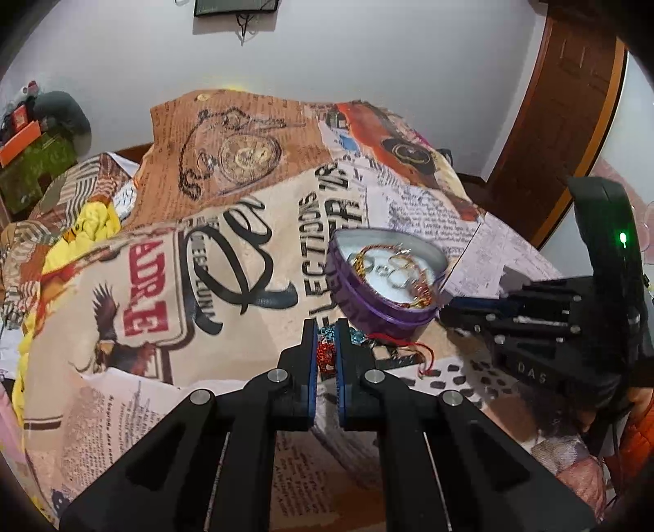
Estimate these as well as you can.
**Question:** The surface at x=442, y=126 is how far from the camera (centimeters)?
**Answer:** 147.5 cm.

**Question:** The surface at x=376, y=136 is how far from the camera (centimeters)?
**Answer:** 63.1 cm.

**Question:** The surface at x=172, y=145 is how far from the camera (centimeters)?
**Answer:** 41.3 cm.

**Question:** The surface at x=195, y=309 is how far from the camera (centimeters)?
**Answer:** 17.6 cm.

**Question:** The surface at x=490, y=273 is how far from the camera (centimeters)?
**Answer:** 23.8 cm.

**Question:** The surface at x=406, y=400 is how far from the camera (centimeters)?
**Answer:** 6.6 cm.

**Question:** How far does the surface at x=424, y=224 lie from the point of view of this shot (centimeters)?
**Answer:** 28.1 cm.

